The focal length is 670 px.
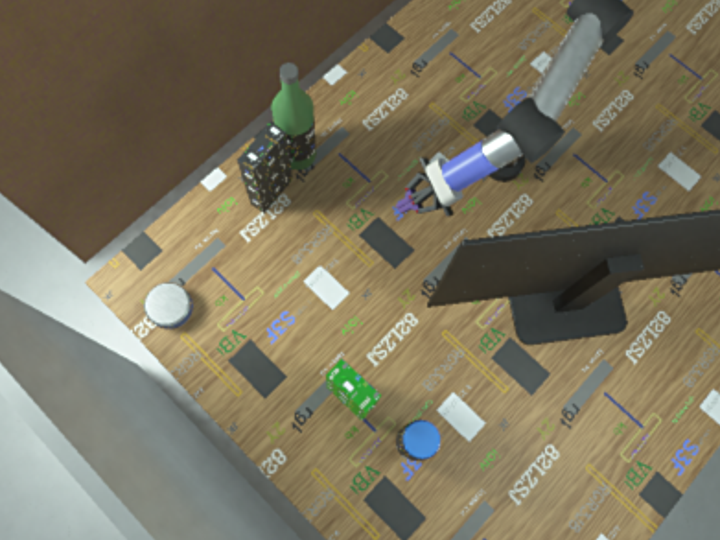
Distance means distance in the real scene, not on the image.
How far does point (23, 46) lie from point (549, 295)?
109.6 centimetres

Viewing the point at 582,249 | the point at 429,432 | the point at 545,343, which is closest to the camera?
the point at 582,249

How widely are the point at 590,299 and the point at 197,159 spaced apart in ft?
4.224

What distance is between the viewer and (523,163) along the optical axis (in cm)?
134.9

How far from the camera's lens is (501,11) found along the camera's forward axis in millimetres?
1495

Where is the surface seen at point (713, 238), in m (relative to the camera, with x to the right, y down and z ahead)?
(0.541, -0.048, 1.017)

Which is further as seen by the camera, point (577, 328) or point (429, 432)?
point (577, 328)

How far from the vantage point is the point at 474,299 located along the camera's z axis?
1.195 m

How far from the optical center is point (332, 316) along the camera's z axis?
128.0 centimetres

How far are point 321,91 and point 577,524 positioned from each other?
0.980 m

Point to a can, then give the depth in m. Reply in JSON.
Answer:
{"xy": [168, 305], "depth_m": 1.238}

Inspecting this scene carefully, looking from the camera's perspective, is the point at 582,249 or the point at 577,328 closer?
the point at 582,249

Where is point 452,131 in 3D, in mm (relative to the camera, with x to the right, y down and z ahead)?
(196, -293, 1403)

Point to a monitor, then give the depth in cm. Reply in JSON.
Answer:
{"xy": [612, 262], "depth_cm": 103.4}

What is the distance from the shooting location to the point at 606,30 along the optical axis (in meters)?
0.942

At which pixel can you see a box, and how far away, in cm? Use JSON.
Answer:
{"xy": [352, 389], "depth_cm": 106.2}

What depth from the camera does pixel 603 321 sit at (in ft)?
4.220

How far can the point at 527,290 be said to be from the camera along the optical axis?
118.4 centimetres

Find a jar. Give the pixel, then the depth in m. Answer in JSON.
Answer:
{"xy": [418, 441], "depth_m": 1.092}

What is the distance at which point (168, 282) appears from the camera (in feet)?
4.107

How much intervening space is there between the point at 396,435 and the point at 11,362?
661mm
